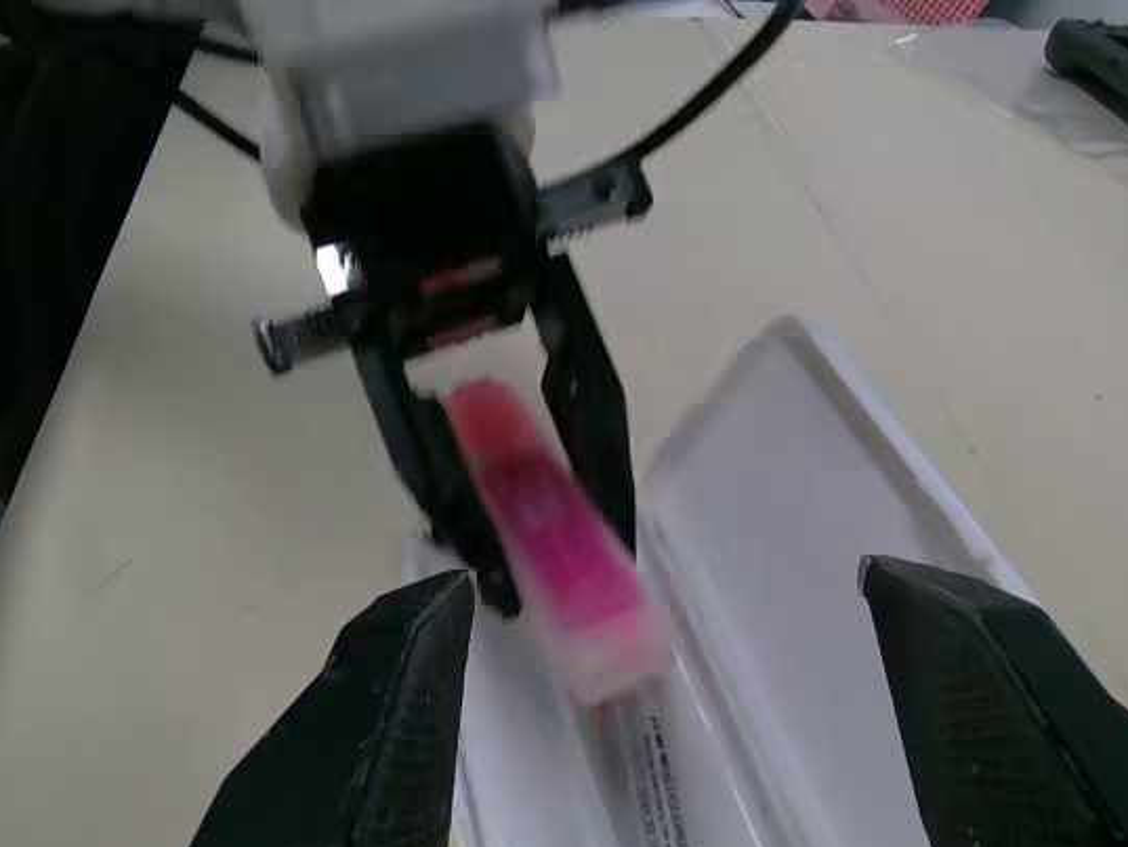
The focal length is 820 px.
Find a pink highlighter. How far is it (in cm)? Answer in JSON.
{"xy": [591, 610], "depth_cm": 19.2}
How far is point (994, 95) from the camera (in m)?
0.60
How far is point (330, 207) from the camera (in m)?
0.17
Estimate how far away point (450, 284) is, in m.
0.19
